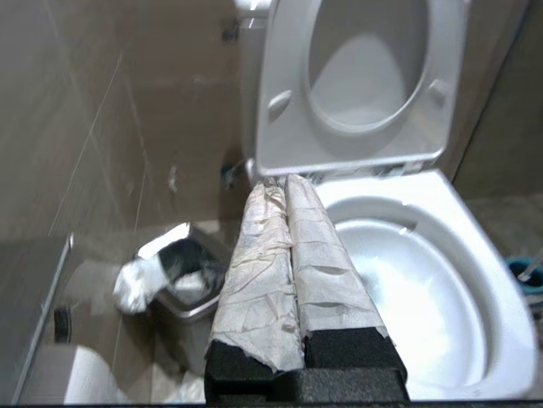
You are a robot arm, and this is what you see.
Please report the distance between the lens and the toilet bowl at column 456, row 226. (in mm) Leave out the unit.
663
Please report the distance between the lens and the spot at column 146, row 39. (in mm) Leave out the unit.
1012
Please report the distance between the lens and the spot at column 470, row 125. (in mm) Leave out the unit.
1244
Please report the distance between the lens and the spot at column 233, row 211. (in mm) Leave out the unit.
1350
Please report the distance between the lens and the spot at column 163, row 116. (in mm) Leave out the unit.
1162
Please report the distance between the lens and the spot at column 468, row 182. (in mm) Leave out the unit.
1313
